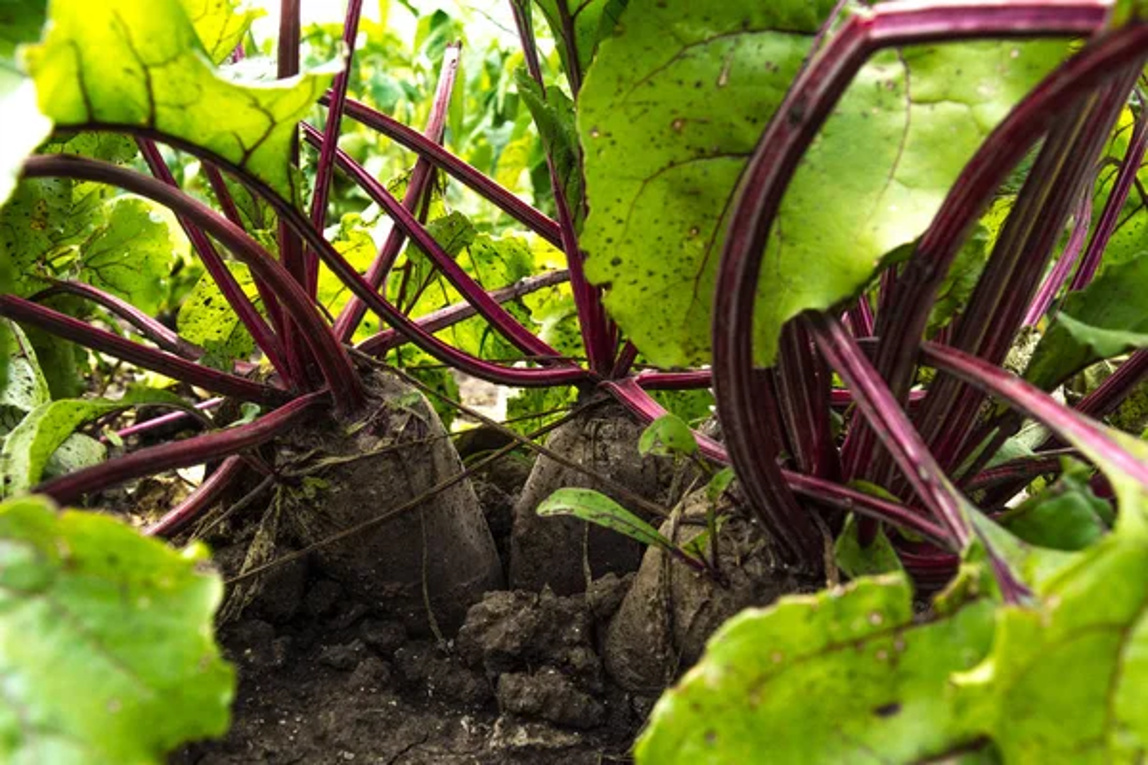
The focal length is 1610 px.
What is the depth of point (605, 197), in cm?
35.1
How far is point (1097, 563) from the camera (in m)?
0.274
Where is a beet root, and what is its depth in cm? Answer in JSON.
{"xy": [377, 484], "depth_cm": 44.0}
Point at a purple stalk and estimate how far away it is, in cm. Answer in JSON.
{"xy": [339, 272], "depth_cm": 41.2}
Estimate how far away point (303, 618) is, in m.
0.453
